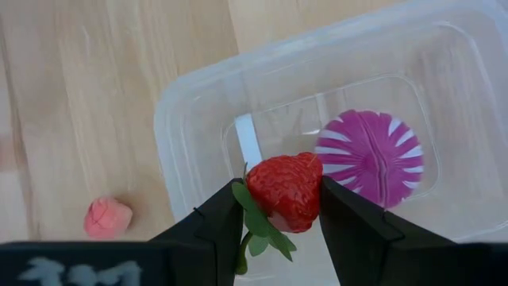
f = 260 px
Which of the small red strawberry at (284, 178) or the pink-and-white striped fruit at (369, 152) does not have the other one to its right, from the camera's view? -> the pink-and-white striped fruit
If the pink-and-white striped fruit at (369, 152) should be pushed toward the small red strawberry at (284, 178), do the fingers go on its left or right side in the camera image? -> right
